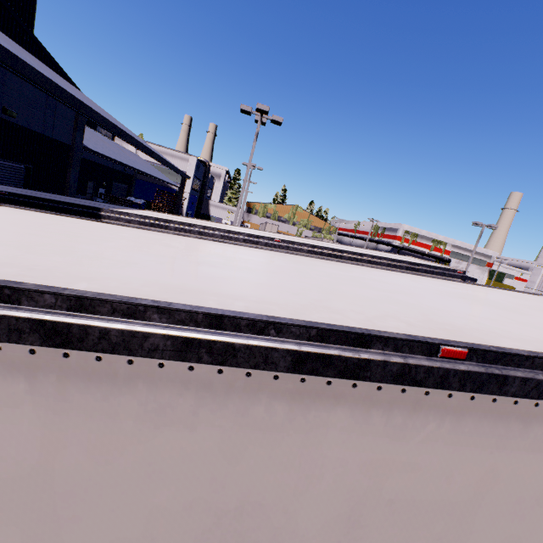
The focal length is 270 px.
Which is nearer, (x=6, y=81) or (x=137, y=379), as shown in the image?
(x=137, y=379)

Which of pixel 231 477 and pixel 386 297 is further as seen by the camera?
pixel 386 297

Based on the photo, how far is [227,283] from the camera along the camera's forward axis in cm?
164

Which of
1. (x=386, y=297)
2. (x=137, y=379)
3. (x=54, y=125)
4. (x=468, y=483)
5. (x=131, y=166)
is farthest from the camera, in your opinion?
(x=131, y=166)

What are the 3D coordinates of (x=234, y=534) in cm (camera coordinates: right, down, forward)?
(-18, 129, 133)

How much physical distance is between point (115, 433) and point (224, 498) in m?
0.59

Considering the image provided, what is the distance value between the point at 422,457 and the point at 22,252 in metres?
2.37

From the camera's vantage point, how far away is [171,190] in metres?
38.6

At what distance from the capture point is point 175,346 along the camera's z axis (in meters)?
1.09

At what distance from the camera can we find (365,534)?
4.64 ft

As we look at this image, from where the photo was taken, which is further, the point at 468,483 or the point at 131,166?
the point at 131,166

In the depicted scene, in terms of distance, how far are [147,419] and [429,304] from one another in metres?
2.04

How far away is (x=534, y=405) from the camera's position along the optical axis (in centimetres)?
135

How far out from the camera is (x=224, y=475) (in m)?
1.25

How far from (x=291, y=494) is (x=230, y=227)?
21.1 feet

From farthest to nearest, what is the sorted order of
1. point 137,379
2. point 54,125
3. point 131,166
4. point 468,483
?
point 131,166 → point 54,125 → point 468,483 → point 137,379

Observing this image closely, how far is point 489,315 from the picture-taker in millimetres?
2111

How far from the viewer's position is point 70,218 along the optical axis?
3.31 m

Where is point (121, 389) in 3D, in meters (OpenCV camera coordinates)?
(-0.62, 0.49, 1.12)

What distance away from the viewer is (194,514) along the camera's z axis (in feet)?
4.20

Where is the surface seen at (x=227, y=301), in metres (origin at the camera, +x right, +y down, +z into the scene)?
(-0.21, 0.15, 1.31)

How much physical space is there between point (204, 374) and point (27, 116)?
51.8ft

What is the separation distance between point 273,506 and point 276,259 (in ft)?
7.04
